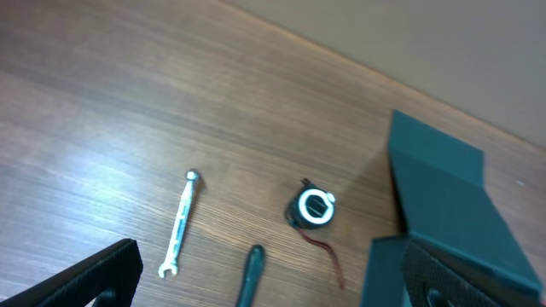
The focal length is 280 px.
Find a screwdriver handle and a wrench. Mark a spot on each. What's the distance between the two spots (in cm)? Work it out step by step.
Screwdriver handle: at (254, 264), depth ≈ 33.2 cm
Wrench: at (169, 264), depth ≈ 31.8 cm
Difference in the image plane ≈ 9.8 cm
Depth difference = 33.2 − 31.8 = 1.4 cm
Distance = √(difference in the image plane² + depth difference²) = √(9.8² + 1.4²) = 9.9 cm
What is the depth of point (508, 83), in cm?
47.1
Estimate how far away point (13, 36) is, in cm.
37.3
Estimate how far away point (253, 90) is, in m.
0.438
